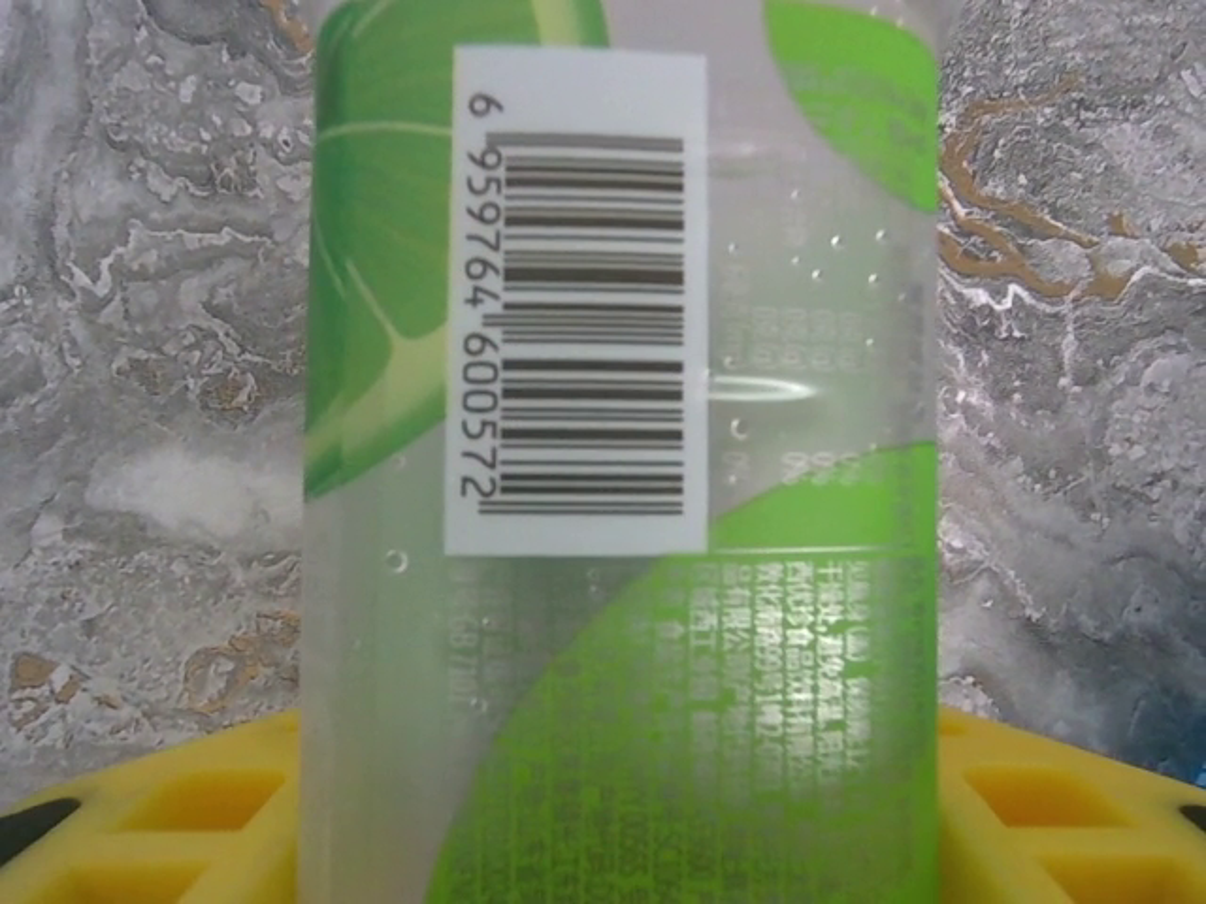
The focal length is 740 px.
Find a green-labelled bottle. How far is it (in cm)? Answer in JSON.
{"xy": [622, 471], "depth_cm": 5.0}
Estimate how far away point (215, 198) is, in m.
0.104
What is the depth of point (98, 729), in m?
0.099
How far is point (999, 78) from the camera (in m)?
0.119
